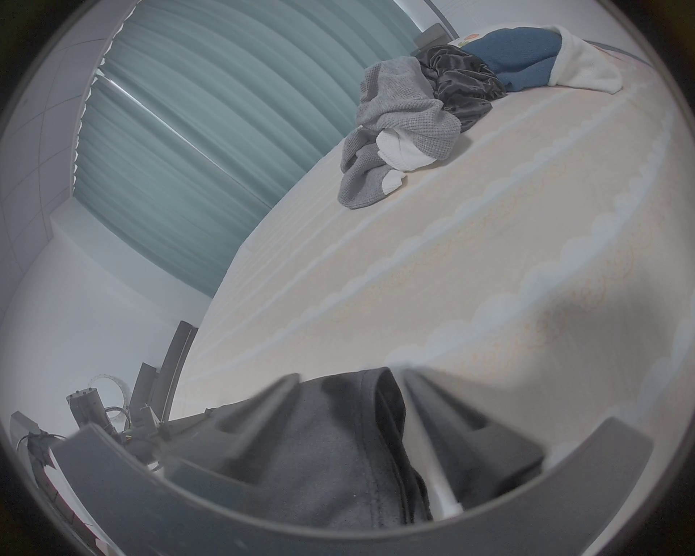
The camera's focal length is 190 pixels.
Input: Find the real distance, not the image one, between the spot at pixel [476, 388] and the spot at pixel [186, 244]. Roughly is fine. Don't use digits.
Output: two hundred thirty-three centimetres
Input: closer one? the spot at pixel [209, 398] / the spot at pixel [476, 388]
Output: the spot at pixel [476, 388]
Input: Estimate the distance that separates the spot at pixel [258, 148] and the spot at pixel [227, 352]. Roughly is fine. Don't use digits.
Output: one hundred thirty-eight centimetres
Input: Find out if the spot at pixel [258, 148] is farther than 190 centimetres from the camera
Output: no
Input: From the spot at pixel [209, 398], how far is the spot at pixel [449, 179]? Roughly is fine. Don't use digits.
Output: fifty centimetres
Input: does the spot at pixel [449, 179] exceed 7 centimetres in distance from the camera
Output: yes
